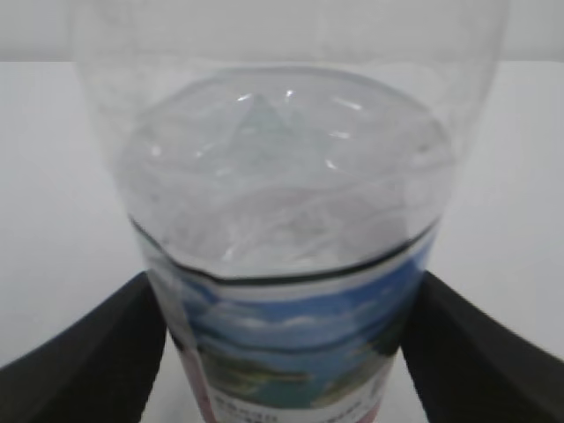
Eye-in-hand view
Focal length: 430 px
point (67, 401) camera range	68 millimetres
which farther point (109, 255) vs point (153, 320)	Point (109, 255)
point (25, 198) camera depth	251 millimetres
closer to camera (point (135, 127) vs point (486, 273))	Point (486, 273)
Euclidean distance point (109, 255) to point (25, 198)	73 millimetres
